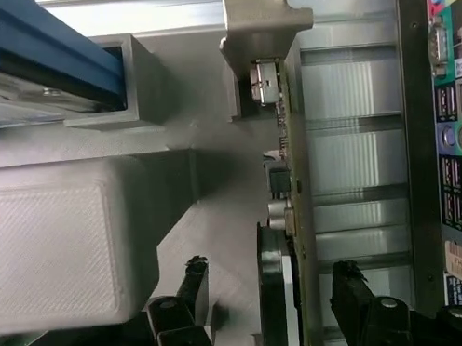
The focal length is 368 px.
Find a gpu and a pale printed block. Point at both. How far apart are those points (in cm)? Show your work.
Gpu: at (294, 202), depth ≈ 12.5 cm
Pale printed block: at (60, 245), depth ≈ 5.9 cm
Gap across the image ≈ 4.5 cm
Depth gap = 12.5 − 5.9 = 6.6 cm
Distance = √(gap across the image² + depth gap²) = √(4.5² + 6.6²) = 8.0 cm
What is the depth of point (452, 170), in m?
0.18
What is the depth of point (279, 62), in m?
0.12
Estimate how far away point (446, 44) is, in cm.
17.2
